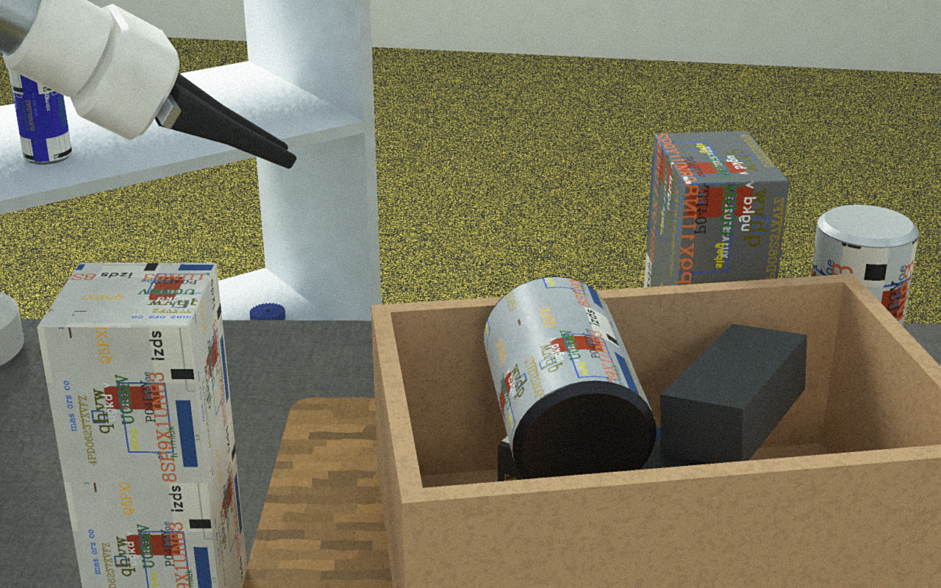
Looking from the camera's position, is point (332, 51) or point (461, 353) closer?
point (461, 353)

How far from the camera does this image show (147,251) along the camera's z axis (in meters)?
2.776

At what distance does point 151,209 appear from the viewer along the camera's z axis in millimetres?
2985

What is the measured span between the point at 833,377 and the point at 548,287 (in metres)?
0.223

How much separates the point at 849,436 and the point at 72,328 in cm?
47.1

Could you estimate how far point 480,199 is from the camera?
9.961 feet

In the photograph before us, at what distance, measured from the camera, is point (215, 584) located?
64.9cm

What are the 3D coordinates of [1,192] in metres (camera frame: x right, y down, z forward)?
(-0.494, -0.106, 1.349)

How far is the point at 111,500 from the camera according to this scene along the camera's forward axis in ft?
2.055

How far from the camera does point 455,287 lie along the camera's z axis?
8.579 ft

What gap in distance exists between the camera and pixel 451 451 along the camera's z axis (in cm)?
80.2

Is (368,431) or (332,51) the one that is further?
(332,51)

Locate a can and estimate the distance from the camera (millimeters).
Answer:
(566, 382), 631 millimeters

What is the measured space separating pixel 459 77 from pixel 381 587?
10.822 feet

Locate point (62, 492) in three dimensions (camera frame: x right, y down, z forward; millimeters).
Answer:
(-254, 123, 799)

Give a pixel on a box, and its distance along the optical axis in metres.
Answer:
(145, 425), 0.607 metres

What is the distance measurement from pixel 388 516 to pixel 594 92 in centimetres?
316.4

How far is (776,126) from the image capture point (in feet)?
11.489

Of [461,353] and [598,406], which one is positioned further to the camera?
[461,353]
